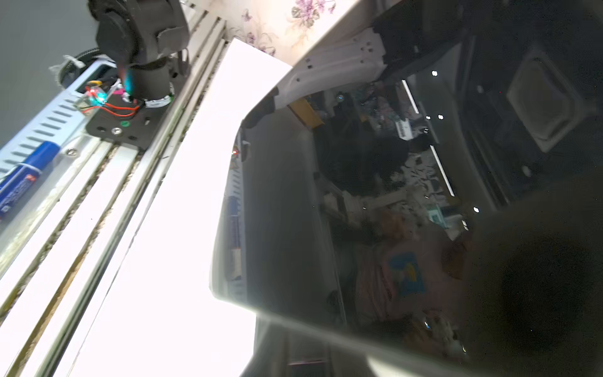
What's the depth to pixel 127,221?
Pixel 127,221 is at a depth of 25.4 cm.
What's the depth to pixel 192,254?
Pixel 192,254 is at a depth of 26.5 cm.
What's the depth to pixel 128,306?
Pixel 128,306 is at a depth of 21.9 cm.
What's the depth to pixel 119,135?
Pixel 119,135 is at a depth of 28.7 cm.
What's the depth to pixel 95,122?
Pixel 95,122 is at a depth of 28.1 cm.
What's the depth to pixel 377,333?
Pixel 377,333 is at a depth of 8.7 cm.
